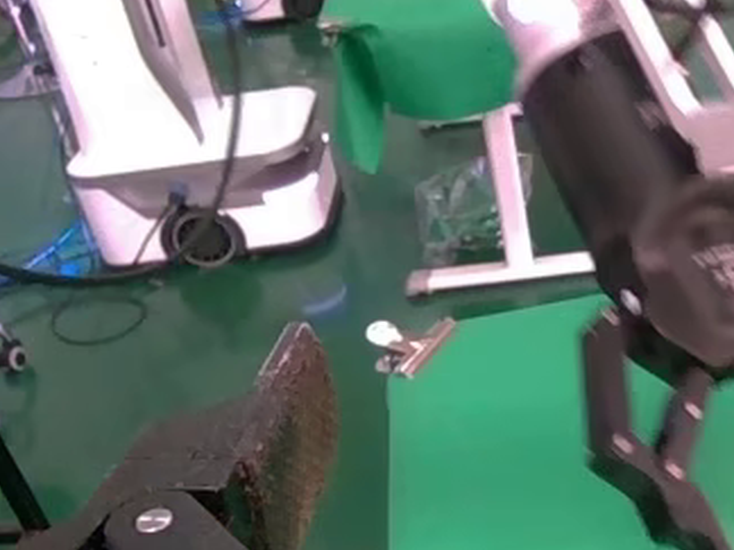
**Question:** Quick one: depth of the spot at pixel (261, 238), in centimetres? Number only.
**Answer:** 239.0

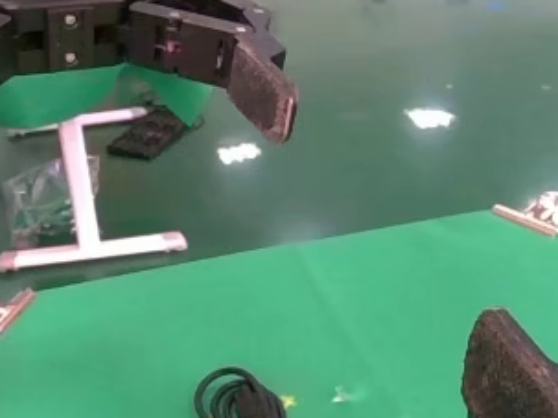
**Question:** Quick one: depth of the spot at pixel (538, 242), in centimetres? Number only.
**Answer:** 85.7

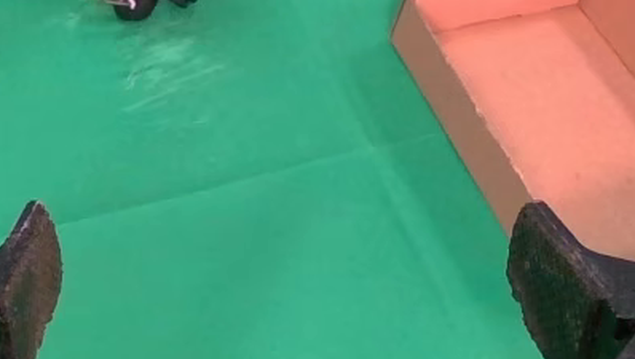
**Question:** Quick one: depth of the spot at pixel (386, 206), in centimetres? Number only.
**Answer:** 44.7

